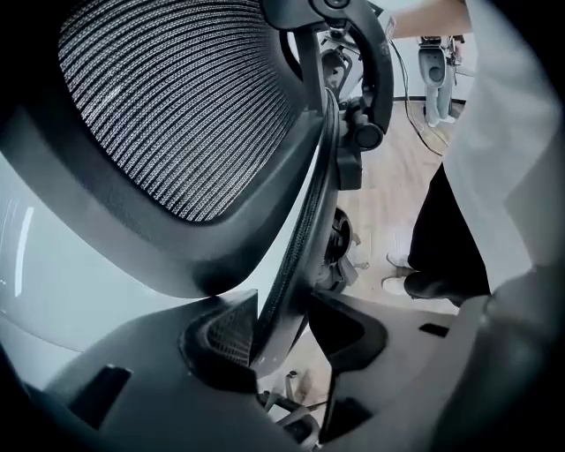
* **depth excess of pixel (391, 132) over pixel (387, 223) (centimeters):** 26.1
* **depth excess of pixel (361, 221) over pixel (395, 243) (centimeters):** 16.8
* **pixel (364, 294) depth (from camera) (centimeters):** 74.2
* **pixel (397, 237) range from camera (centimeters):** 76.8
* **pixel (376, 239) depth value (centimeters):** 83.2
* **Distance (pixel (376, 239), pixel (364, 294)) (centimeters):** 38.7
